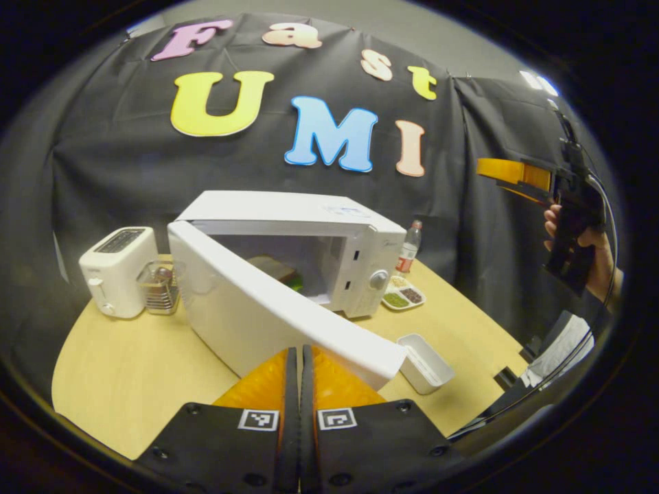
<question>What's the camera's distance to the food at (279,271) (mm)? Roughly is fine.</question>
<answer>538 mm</answer>
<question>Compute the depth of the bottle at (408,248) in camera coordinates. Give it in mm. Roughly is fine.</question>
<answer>709 mm</answer>
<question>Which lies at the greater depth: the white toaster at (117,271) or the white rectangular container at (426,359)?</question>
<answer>The white rectangular container</answer>
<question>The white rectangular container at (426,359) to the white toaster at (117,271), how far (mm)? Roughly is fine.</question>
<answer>685 mm</answer>
